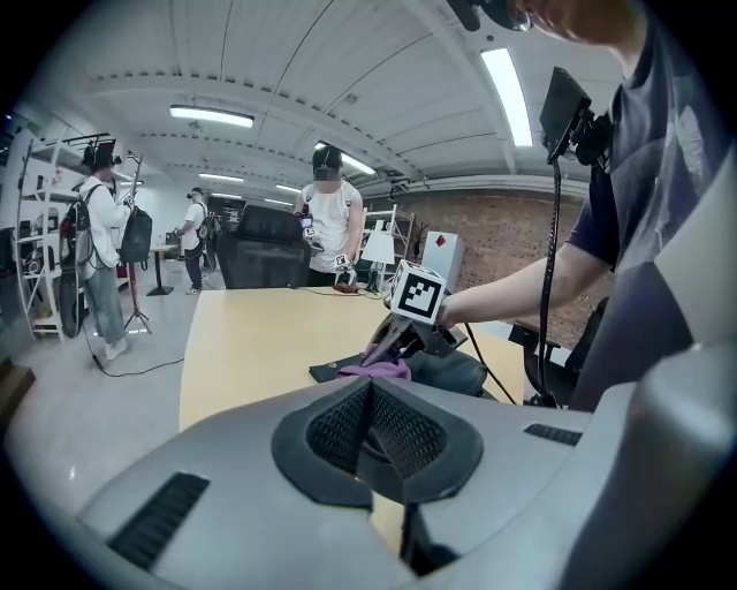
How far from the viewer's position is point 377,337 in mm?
320

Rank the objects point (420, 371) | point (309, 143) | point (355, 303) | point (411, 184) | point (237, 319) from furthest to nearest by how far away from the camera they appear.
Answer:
point (411, 184) > point (309, 143) > point (355, 303) > point (237, 319) > point (420, 371)

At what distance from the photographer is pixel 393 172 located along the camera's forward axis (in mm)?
3546

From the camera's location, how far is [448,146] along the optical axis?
2.15m

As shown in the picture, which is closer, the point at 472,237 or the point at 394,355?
the point at 394,355

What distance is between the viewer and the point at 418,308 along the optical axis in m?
0.23

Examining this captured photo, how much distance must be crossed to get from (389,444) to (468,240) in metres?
3.50

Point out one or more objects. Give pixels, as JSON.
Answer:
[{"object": "white ribbed ceiling", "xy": [347, 70]}]

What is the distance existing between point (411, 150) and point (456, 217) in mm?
1495

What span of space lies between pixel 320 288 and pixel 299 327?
493mm

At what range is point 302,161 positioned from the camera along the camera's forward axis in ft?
11.37

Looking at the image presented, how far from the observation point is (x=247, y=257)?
2.413 feet

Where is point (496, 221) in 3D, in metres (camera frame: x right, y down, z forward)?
(2.215, -1.224, 2.470)

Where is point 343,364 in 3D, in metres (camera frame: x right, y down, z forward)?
(-0.052, 0.155, 0.356)

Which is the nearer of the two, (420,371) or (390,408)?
(390,408)

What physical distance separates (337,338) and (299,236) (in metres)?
0.70

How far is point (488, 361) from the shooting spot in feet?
1.55

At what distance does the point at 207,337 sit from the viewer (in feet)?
1.10
